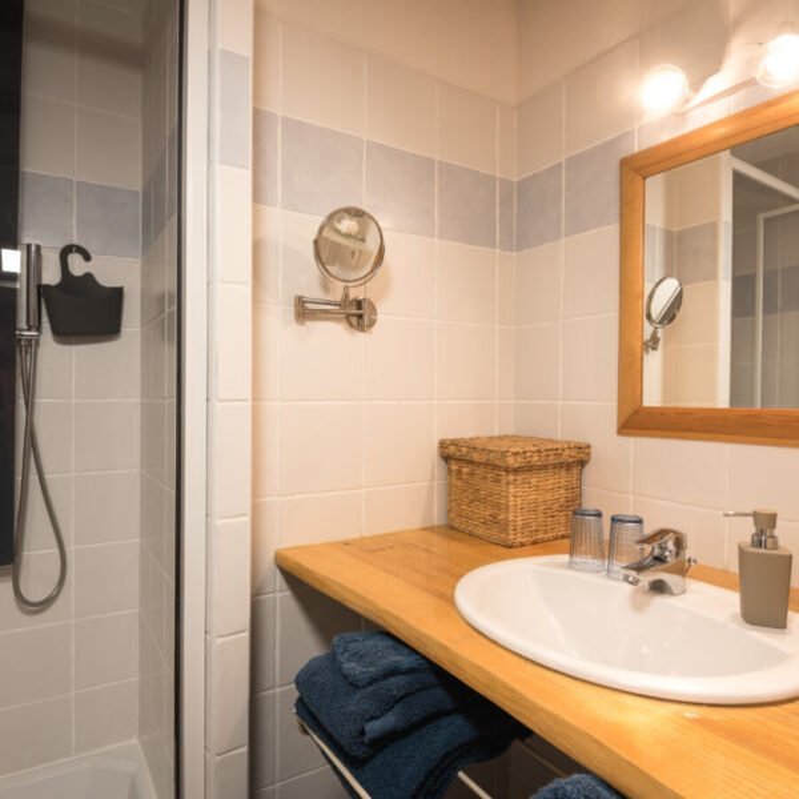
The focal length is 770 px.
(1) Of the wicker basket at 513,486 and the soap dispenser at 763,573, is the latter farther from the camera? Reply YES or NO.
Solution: NO
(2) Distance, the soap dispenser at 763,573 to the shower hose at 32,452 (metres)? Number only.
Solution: 1.60
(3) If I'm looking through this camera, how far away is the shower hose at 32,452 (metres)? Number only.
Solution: 1.85
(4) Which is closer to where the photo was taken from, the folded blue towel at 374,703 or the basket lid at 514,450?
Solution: folded blue towel
